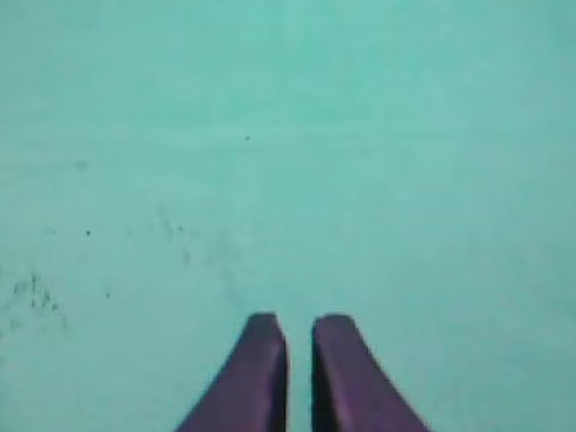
**Question:** which is deeper the spot at <376, 359> or the spot at <102, 78>
**Answer:** The spot at <102, 78>.

**Question:** Work out how much farther the spot at <170, 148> lies from the camera than the spot at <156, 410> does. Use cm.
**Answer:** Roughly 11.7 cm.

**Question:** Please estimate how far the spot at <156, 410> lies from the spot at <286, 226>. Use cm.
**Answer:** Roughly 10.1 cm.

**Question:** The spot at <511, 86> — depth in cm?
**Answer:** Roughly 40.5 cm.

**Question:** What's the camera's distance to the spot at <286, 226> in cm?
**Answer:** Roughly 35.4 cm.

**Question:** Estimate how far from the lens the spot at <395, 121> is. Use cm.
**Answer:** Roughly 39.9 cm.

